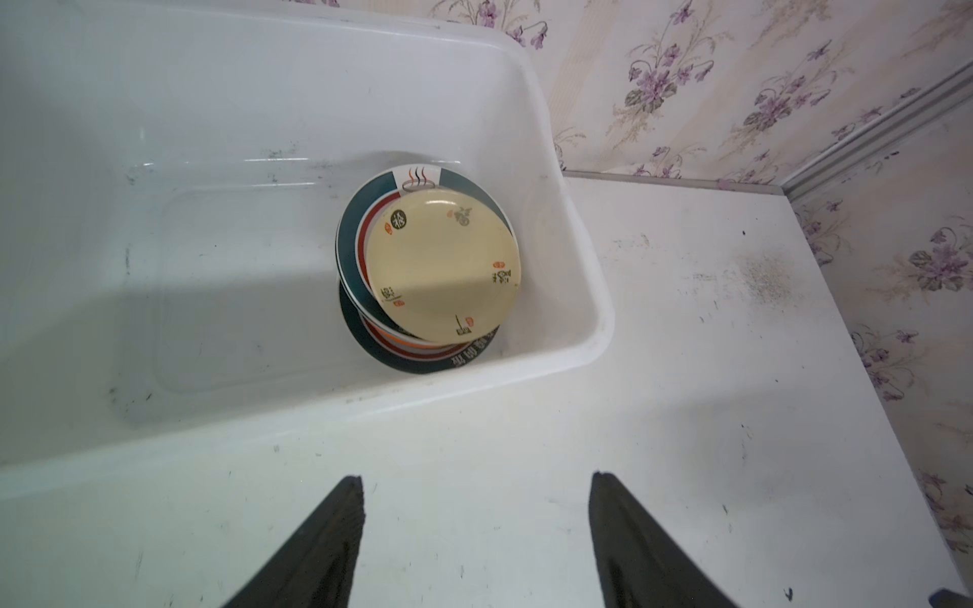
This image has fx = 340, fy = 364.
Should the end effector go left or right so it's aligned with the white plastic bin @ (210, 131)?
left
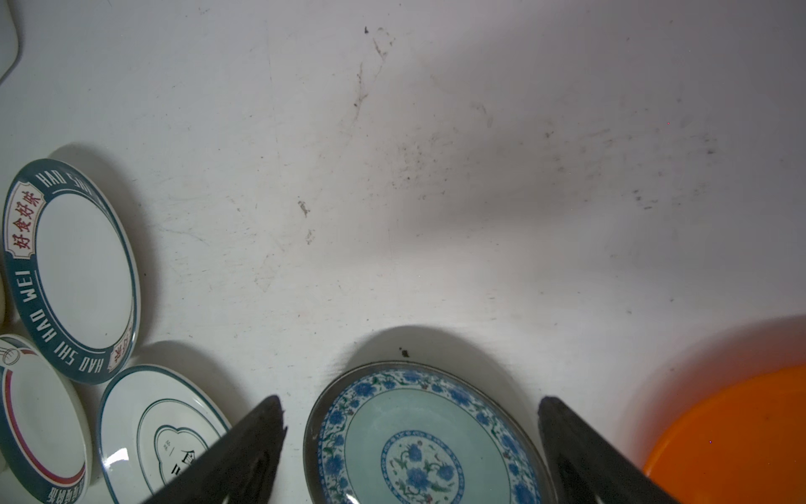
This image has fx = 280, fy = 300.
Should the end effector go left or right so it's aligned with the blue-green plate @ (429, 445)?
right
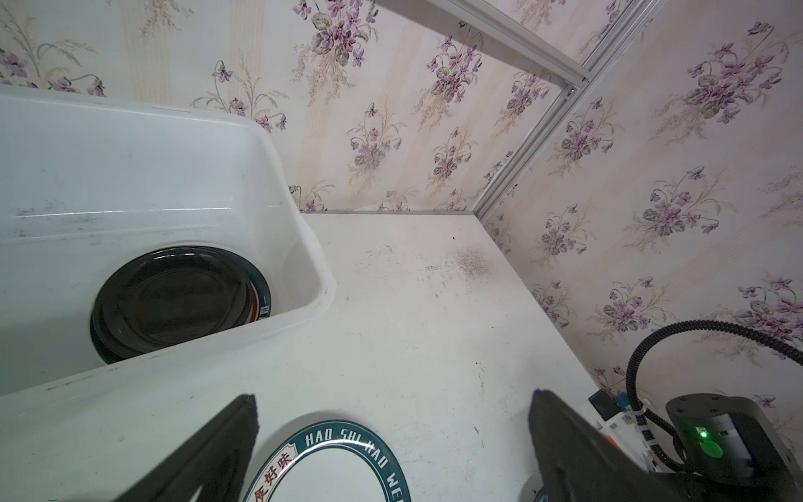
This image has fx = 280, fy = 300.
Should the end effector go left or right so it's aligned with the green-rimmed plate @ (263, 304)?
left
